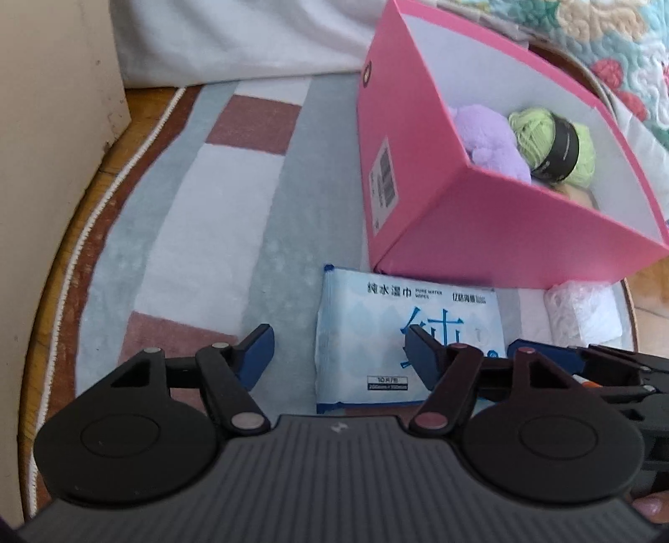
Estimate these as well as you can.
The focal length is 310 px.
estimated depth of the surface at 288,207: 0.20 m
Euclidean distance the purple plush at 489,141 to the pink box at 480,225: 0.16 m
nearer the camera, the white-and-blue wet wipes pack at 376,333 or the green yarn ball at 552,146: the white-and-blue wet wipes pack
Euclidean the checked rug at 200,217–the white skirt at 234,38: 0.17 m
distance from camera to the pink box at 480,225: 0.13 m
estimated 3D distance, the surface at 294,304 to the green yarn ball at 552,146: 0.27 m
